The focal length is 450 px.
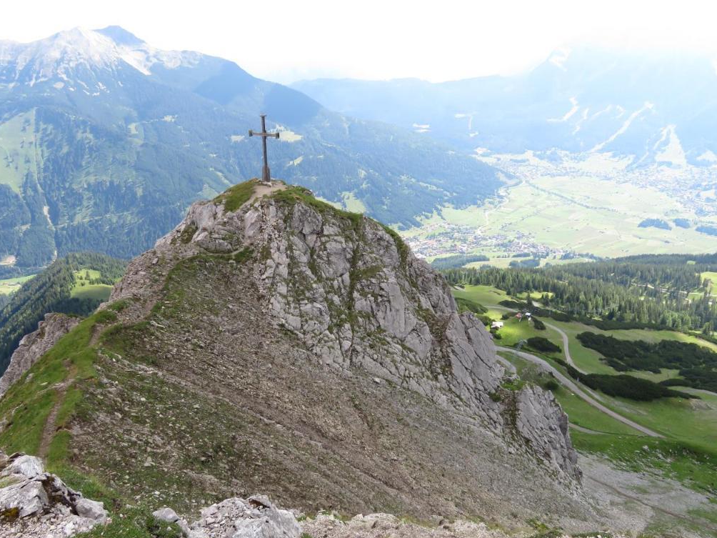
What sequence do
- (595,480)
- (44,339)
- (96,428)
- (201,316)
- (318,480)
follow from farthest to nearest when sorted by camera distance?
(595,480), (44,339), (201,316), (318,480), (96,428)

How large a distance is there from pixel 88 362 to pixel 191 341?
372 inches

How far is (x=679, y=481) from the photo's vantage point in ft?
230

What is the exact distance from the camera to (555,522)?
4679 cm

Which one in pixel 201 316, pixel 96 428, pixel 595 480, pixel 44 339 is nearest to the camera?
pixel 96 428

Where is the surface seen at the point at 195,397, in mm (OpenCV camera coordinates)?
(-12962, 10244, 35954)

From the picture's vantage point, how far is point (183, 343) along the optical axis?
138 feet

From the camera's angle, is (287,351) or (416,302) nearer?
(287,351)

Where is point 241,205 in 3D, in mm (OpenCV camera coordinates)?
(-16475, -8881, 63704)

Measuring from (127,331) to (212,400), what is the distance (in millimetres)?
10518

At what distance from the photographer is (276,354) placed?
154 ft

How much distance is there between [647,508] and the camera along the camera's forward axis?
200 feet

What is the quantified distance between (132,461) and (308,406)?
18.0 m

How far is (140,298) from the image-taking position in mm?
45598

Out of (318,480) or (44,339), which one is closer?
(318,480)

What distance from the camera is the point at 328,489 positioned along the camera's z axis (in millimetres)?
33590

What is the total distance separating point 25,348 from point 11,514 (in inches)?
2016

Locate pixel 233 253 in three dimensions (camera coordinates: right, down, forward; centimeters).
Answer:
(-1571, -182, 5697)

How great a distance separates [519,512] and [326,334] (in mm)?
26823

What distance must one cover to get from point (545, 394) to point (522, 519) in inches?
986

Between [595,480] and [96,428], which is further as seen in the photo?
[595,480]

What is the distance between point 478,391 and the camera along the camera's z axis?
60.3 m

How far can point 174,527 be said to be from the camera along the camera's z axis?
64.4 feet
